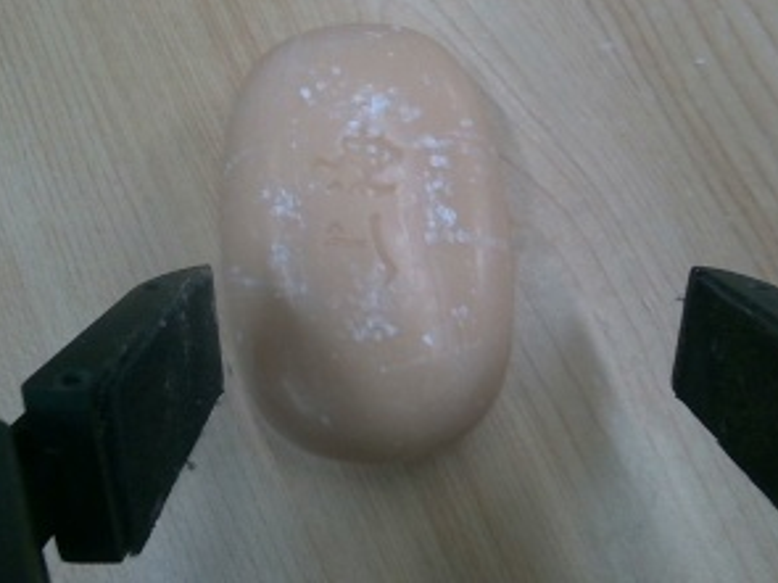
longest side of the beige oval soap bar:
8.5 cm
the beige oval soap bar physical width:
5.5 cm
